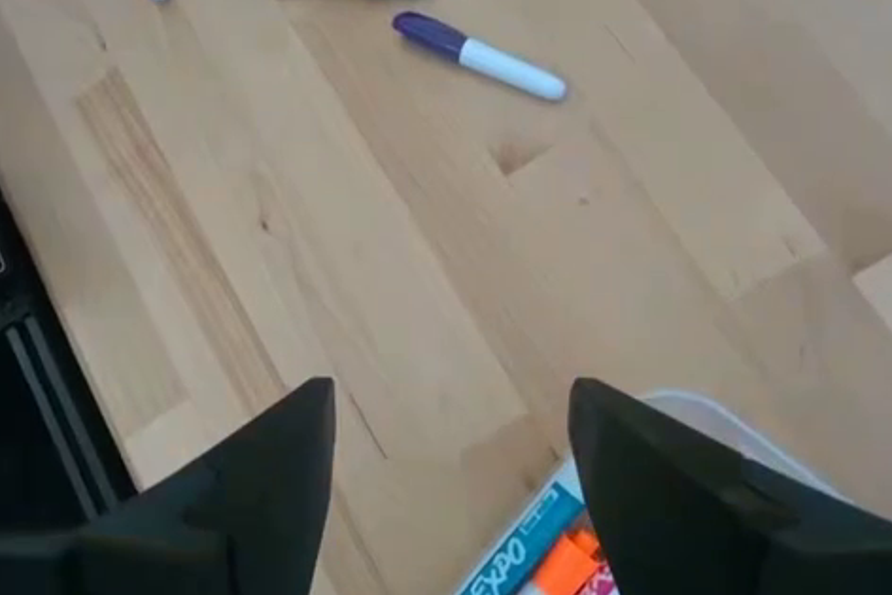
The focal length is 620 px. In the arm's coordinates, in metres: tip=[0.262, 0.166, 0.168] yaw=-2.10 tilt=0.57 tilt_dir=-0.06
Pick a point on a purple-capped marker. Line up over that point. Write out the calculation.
Purple-capped marker: at (418, 27)
Going straight down, the gripper lands at: (539, 392)
Gap right in the image: about -0.051 m
Gap up in the image: about 0.170 m
Image right, in the arm's axes = (cos(yaw), sin(yaw)) = (cos(-2.10), sin(-2.10)) = (-0.505, -0.863)
Image up, in the arm's axes = (-sin(yaw), cos(yaw)) = (0.863, -0.505)
Move = gap right * image right + gap up * image up = -0.051 * (-0.505, -0.863) + 0.170 * (0.863, -0.505) = (0.172, -0.042) m
New position = tip + move = (0.262, 0.166) + (0.172, -0.042) = (0.434, 0.124) m
Length of the move = sqrt(0.172^2 + (-0.042)^2) = 0.177 m
Lined up before the move (within 0.02 m)? 0.177 >= 0.02, so no
